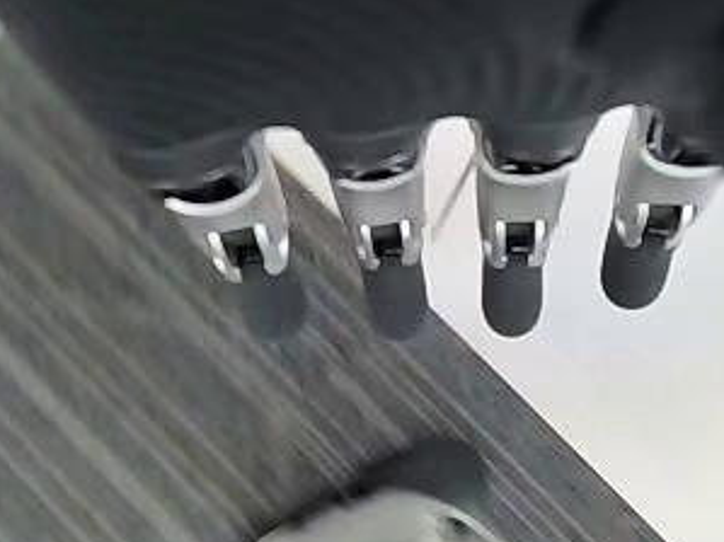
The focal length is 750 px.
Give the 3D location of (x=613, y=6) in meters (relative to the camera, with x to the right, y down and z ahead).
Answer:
(0.023, -0.024, 0.065)

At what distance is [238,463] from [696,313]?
13.55 inches

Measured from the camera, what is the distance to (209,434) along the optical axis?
22.85 inches

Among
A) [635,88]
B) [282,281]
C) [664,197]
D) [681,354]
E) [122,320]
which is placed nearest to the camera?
[635,88]

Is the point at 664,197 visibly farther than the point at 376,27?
Yes

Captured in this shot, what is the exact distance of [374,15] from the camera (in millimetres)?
75

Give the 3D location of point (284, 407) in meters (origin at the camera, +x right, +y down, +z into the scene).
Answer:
(-0.055, 0.104, 0.591)

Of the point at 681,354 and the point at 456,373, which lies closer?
the point at 681,354

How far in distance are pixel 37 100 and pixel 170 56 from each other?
0.627 meters

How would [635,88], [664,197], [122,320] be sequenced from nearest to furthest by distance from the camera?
[635,88]
[664,197]
[122,320]

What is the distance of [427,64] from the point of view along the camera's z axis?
0.267 feet

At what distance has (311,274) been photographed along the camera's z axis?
630 millimetres

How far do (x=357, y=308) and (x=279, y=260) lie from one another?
47.4cm

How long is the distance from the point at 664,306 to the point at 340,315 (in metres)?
0.279

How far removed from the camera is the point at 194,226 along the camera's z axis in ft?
0.443

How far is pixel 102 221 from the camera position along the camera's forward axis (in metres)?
0.629

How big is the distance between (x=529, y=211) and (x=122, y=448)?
1.610ft

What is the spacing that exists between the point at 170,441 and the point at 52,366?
0.099m

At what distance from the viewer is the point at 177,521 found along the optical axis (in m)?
0.558

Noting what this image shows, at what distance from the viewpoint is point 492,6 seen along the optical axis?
7.1 cm

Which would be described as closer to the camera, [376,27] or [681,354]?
[376,27]

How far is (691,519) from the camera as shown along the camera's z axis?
553 mm

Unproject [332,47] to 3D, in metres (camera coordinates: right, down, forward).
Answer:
(-0.003, -0.023, 0.080)
